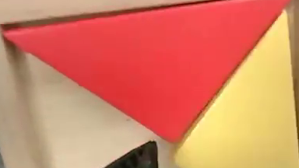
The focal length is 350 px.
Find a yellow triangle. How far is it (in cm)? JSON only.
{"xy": [248, 145], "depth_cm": 13.6}
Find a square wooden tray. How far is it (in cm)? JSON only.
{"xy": [3, 114], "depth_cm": 11.8}
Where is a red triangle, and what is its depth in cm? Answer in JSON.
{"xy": [156, 63], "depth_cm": 12.0}
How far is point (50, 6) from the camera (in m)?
0.110
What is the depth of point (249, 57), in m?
0.125
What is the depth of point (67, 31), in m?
0.112
